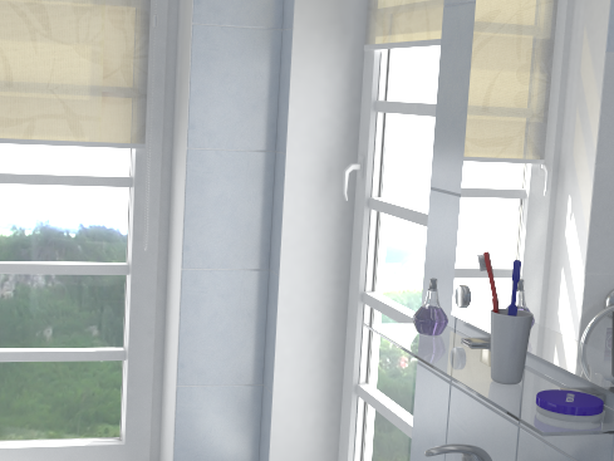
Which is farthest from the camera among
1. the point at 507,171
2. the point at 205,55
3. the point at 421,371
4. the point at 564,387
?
the point at 205,55

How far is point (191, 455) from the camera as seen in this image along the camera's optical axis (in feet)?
10.3

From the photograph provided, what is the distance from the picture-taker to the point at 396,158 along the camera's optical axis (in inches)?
111

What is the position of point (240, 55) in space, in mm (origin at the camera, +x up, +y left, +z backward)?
(474, 182, -3030)

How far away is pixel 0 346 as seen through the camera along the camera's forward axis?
3139mm

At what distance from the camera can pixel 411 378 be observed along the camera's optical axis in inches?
106

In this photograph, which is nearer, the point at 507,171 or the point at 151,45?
the point at 507,171

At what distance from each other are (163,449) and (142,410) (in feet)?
0.43

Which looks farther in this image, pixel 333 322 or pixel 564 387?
pixel 333 322

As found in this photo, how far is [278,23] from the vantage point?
305 cm

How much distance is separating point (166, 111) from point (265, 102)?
1.05ft

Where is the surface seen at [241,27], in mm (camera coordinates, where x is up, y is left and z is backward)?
(551, 178, -3023)

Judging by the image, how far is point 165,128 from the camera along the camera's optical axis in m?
3.20

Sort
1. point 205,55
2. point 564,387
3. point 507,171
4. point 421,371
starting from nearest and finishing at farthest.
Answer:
point 564,387 < point 507,171 < point 421,371 < point 205,55

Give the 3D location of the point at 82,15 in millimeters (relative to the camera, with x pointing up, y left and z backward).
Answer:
(592, 620, -3056)

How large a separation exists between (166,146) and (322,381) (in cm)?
81

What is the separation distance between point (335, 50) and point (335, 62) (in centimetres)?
3

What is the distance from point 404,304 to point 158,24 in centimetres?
109

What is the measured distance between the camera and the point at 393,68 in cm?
284

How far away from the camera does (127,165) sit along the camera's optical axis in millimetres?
3182

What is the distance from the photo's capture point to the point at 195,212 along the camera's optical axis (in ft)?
10.0

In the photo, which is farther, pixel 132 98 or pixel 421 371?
pixel 132 98

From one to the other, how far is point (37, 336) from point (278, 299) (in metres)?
0.72
